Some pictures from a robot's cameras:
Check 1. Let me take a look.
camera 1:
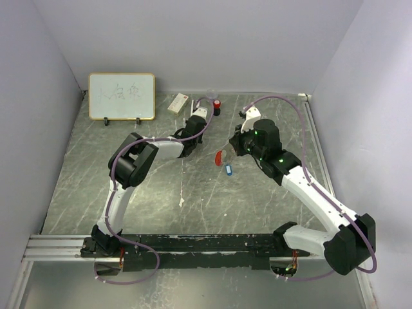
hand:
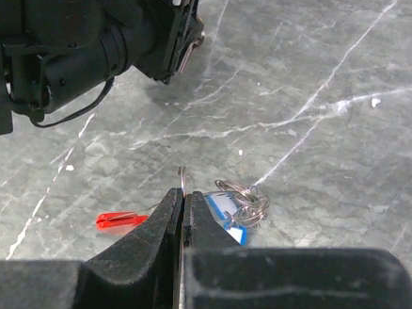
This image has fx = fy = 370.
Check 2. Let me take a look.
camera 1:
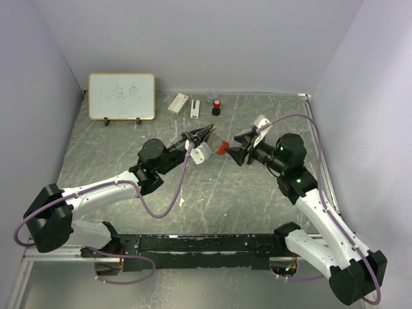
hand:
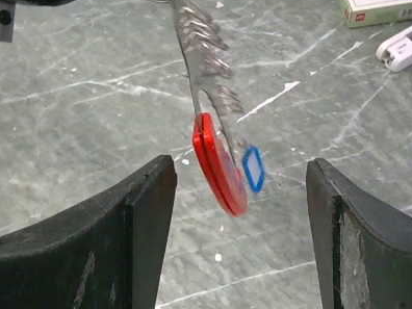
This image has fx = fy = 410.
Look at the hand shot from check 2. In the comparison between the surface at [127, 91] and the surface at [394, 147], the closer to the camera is the surface at [394, 147].
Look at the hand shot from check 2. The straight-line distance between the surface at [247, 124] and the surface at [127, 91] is 158 millimetres.
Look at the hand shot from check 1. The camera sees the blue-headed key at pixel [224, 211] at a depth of 354 millimetres.
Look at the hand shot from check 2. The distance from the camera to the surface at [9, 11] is 171 millimetres.
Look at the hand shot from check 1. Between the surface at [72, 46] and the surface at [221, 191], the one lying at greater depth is the surface at [221, 191].
